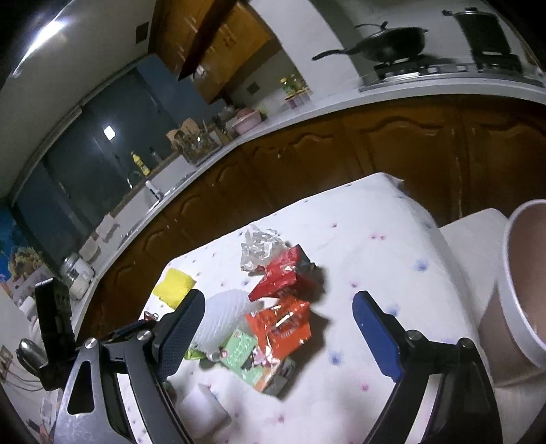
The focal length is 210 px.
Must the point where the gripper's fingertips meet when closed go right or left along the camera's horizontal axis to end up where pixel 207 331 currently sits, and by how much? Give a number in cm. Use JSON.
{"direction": "left", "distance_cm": 8.6}

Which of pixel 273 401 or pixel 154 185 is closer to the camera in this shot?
pixel 273 401

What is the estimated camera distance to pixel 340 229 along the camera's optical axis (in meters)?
0.310

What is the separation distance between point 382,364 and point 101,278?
1584mm

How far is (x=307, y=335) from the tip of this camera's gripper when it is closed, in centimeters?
9.2

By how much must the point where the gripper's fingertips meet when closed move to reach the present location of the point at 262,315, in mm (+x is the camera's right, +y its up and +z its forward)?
(-17, -57, 99)

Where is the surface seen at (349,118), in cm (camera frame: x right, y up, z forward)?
(26.6, 42.4, 65.0)

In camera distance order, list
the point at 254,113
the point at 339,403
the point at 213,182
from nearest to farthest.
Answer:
the point at 339,403, the point at 213,182, the point at 254,113

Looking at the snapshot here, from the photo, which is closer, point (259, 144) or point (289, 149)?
point (289, 149)

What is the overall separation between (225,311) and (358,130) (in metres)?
0.733

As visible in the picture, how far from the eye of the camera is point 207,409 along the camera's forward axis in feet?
0.556

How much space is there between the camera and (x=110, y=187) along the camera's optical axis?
1444 mm

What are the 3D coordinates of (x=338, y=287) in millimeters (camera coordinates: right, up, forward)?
(74, -65, 243)

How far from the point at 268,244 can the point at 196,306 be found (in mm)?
215

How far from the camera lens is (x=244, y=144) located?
1.356 metres

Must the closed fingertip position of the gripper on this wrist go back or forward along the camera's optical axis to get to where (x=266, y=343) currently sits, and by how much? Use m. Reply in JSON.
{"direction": "forward", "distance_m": 0.069}

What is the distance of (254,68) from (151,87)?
1.104 m

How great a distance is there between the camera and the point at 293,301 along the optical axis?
0.715ft

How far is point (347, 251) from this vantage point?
274 mm

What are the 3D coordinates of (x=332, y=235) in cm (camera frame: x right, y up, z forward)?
(8.4, -0.1, 31.3)

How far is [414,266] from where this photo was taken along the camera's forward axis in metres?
0.196

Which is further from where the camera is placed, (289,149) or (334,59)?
(289,149)

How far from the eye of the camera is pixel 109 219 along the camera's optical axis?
1.406 m

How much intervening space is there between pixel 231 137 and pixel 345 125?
1.302 m

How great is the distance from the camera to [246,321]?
24.5cm

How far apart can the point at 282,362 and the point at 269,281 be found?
0.101 m

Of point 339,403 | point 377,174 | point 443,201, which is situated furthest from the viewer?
point 443,201
